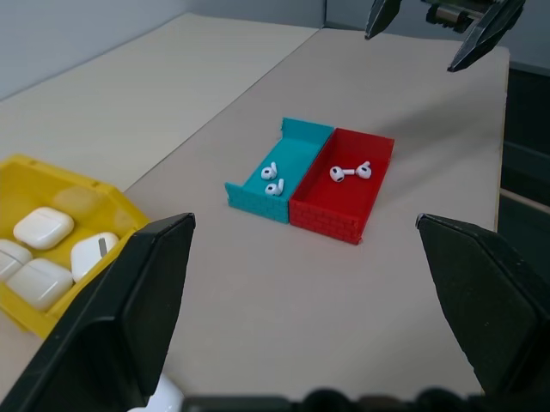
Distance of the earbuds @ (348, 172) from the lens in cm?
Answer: approximately 39.2 cm
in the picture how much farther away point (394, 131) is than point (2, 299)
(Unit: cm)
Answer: approximately 19.5 cm
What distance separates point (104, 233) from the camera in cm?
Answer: approximately 32.0 cm
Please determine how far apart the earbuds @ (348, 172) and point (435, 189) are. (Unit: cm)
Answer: approximately 9.5 cm
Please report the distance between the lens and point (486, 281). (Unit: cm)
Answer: approximately 7.2 cm
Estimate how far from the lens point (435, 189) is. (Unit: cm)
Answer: approximately 36.6 cm
